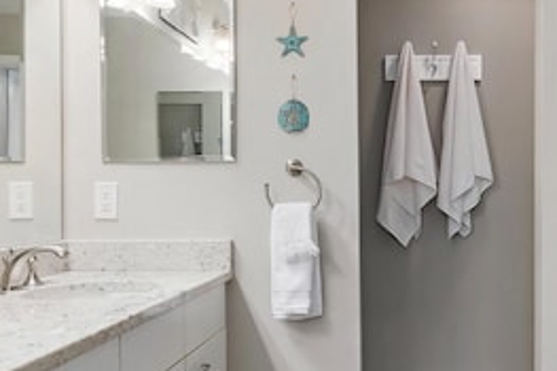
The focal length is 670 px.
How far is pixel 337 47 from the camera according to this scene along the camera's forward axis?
93.3 inches

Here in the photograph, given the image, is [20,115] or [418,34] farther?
[418,34]

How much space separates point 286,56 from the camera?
2.39 meters

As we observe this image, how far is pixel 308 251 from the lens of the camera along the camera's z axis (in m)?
2.23

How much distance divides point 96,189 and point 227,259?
0.53 meters

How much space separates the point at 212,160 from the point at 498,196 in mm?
1452

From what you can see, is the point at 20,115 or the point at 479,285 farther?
the point at 479,285

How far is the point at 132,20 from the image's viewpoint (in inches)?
98.0

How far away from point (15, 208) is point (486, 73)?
210 centimetres

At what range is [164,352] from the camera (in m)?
1.71

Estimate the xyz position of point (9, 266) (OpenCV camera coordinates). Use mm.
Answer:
(-757, 238, 2012)

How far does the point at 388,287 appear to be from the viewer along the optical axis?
3151mm

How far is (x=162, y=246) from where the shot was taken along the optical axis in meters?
2.40

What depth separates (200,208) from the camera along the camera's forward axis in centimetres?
242

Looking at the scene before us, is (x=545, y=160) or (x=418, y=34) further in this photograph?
(x=418, y=34)

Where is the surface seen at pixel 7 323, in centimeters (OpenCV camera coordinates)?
(-55, 29, 144)

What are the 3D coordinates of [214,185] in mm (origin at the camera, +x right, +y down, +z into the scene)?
(-213, 7, 2416)

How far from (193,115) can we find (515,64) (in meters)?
1.59

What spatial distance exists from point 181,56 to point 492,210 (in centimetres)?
160

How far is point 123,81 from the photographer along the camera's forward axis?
249 cm

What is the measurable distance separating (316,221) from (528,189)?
1.29m
